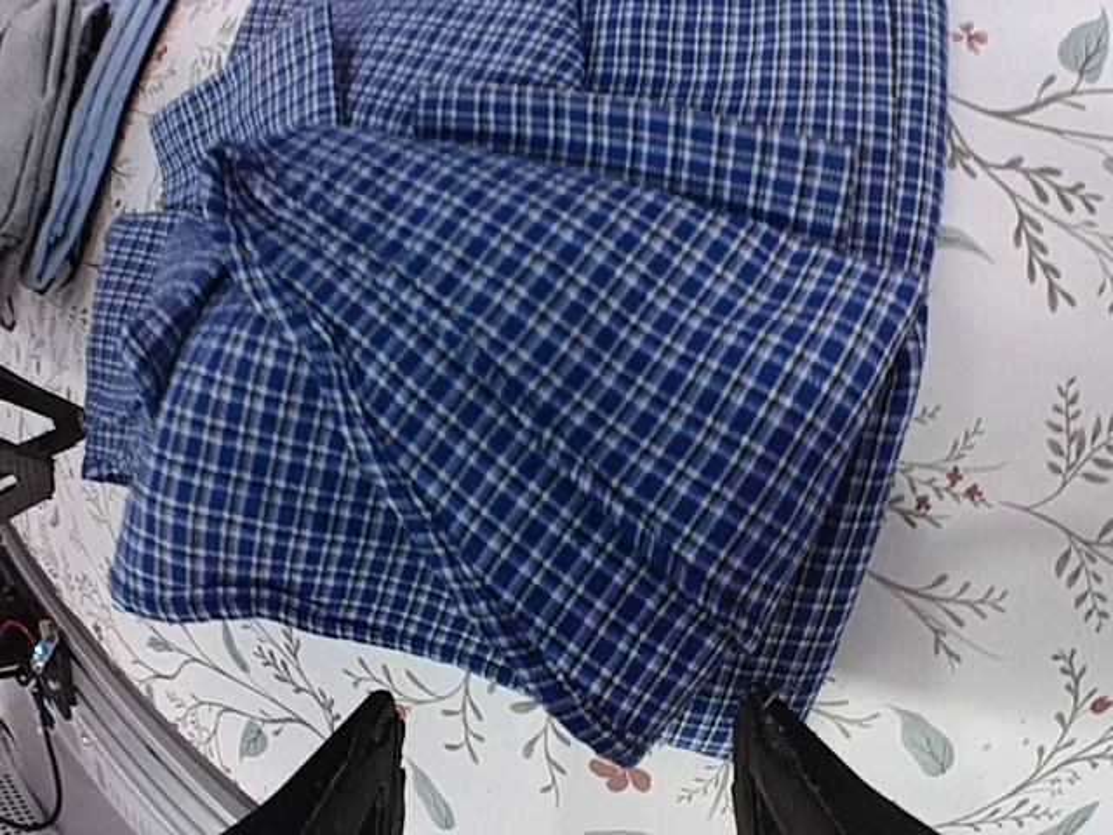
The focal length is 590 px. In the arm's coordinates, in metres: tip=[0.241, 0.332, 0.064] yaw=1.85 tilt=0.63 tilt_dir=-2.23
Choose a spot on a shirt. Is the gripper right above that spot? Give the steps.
Shirt: at (527, 390)
Where the gripper would land: (581, 703)
Offset right in the picture ≈ -0.008 m
Offset up in the picture ≈ 0.056 m
Picture right, in the arm's axes = (cos(yaw), sin(yaw)) = (cos(1.85), sin(1.85)) = (-0.276, 0.961)
Picture up, in the arm's axes = (-sin(yaw), cos(yaw)) = (-0.961, -0.276)
Move = offset right × picture right + offset up × picture up = -0.008 × (-0.276, 0.961) + 0.056 × (-0.961, -0.276) = (-0.052, -0.023) m
Target = tip + move = (0.241, 0.332) + (-0.052, -0.023) = (0.189, 0.309) m
Length of the move = √((-0.052)² + (-0.023)²) = 0.057 m
Lined up (within 0.02 m)? 0.057 ≥ 0.02, so no
